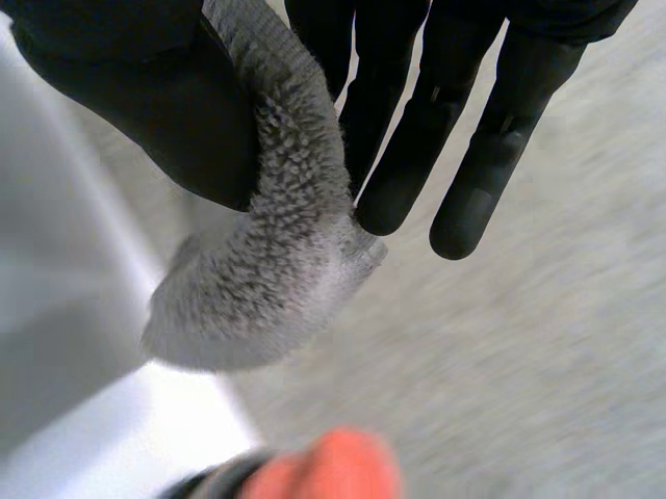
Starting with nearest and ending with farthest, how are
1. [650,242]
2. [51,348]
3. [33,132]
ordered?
[51,348], [33,132], [650,242]

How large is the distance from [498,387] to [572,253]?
208 mm

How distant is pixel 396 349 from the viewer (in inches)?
22.41

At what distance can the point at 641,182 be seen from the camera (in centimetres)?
53.9

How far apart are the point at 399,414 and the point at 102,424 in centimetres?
38.2

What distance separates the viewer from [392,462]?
0.575m

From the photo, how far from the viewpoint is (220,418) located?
0.508 m

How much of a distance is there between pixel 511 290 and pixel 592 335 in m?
0.125

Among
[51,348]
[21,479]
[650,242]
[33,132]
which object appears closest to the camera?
[21,479]

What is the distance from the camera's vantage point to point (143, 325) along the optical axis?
45.9cm

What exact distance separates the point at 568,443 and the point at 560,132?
424 millimetres

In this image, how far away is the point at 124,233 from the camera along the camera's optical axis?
53.4 centimetres

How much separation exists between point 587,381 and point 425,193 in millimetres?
338

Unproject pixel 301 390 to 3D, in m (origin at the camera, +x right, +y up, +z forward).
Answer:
(-0.040, -0.204, 0.580)

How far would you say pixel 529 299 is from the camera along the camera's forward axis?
55.5cm

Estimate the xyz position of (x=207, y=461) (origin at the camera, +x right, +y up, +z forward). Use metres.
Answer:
(-0.130, -0.230, 0.435)

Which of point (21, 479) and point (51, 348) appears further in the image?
point (51, 348)

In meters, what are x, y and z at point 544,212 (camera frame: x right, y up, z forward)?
(0.290, 0.045, 0.549)

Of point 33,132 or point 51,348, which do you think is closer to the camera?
point 51,348

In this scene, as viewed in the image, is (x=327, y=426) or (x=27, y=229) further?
(x=327, y=426)

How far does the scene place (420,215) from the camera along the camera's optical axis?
1.838 ft

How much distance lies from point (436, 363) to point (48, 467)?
447mm

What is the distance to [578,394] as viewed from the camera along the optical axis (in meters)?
0.555
